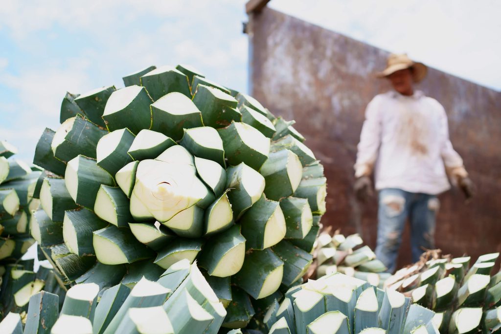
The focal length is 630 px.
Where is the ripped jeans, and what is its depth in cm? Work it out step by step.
Pixel: (397, 220)
Endpoints: (388, 271), (417, 193)
Size in the image = √((417 - 388)² + (271 - 193)²) = 83 px
True size ≈ 52.4 cm
Distance = focal length × true size / size in the image = 630 × 52.4 / 83 = 397.7 cm
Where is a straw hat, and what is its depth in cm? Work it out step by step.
Pixel: (403, 64)
Endpoints: (386, 64), (427, 70)
Size in the image = √((427 - 386)² + (70 - 64)²) = 41 px
True size ≈ 28.1 cm
Distance = focal length × true size / size in the image = 630 × 28.1 / 41 = 431.8 cm
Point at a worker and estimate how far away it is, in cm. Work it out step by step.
Pixel: (407, 161)
Endpoints: (393, 270), (403, 54)
Size in the image = √((403 - 393)² + (270 - 54)²) = 216 px
True size ≈ 141.1 cm
Distance = focal length × true size / size in the image = 630 × 141.1 / 216 = 411.5 cm
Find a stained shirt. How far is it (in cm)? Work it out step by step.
Pixel: (407, 144)
Endpoints: (374, 99), (442, 191)
Size in the image = √((442 - 374)² + (191 - 99)²) = 114 px
True size ≈ 75.3 cm
Distance = focal length × true size / size in the image = 630 × 75.3 / 114 = 416.1 cm
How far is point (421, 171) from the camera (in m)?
4.029
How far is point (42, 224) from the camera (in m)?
1.795
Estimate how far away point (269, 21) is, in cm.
431.5
